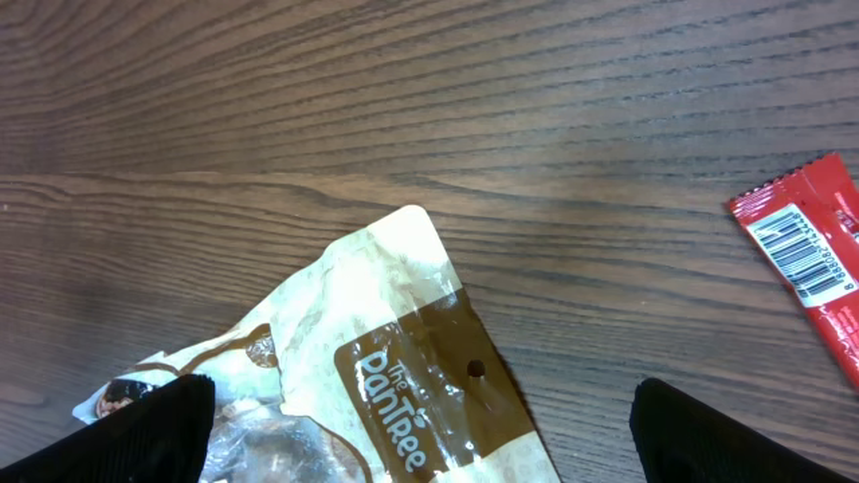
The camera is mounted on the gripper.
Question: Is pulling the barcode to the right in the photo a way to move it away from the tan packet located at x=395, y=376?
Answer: Yes

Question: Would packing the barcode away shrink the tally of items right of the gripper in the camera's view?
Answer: Yes

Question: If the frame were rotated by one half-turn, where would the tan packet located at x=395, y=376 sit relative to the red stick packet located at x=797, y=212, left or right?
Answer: Right

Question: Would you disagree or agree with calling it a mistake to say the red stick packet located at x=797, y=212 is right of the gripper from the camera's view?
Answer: Disagree

